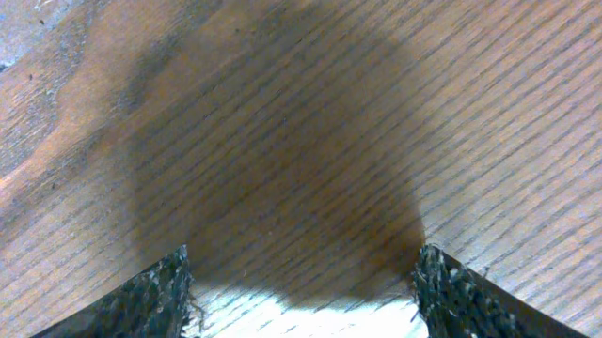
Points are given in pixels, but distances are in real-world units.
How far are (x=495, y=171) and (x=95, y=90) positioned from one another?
12.4cm

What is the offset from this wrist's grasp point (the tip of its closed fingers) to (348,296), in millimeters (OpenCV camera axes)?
(16, 7, 3)

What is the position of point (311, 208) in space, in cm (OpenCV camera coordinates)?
(0.4, 1.3, 9.5)

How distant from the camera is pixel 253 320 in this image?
9.9 centimetres

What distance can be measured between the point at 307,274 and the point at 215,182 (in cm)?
4.1

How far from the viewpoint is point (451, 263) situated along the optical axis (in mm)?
80

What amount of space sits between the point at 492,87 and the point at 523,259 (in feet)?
0.179

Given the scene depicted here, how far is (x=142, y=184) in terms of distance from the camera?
0.312 feet

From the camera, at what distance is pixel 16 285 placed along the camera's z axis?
0.100m

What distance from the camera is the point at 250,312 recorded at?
0.099m

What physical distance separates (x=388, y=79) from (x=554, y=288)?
8.5 cm

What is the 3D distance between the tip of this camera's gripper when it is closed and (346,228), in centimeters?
2.2

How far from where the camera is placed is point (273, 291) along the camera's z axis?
3.86 inches

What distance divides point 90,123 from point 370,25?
0.089m

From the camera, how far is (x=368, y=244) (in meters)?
0.095

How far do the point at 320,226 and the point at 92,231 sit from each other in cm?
7.3

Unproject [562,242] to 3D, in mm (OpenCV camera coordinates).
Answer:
(82, 23, 94)

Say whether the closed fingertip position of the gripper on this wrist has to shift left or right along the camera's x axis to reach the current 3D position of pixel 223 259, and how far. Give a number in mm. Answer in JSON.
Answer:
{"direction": "left", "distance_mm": 24}

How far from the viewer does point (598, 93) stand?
8.9cm

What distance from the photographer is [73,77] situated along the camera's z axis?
92mm

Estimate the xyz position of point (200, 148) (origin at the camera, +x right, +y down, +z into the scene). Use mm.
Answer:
(-30, -6, 93)
